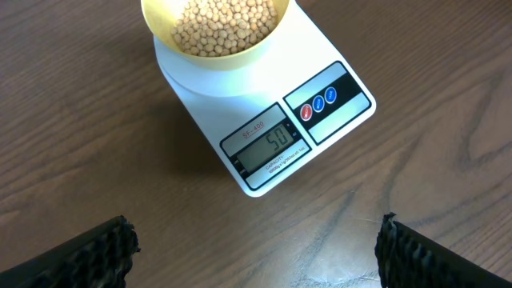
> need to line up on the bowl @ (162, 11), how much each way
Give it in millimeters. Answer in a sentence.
Translate 78 mm to the left and 77 mm up.
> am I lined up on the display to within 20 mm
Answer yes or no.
No.
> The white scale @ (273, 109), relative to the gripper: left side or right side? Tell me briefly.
Easy: right.
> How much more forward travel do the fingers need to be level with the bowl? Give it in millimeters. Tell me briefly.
About 168 mm along the axis.
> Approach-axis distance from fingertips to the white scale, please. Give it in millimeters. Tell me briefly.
162 mm.
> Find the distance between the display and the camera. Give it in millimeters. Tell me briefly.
Maybe 241 mm.
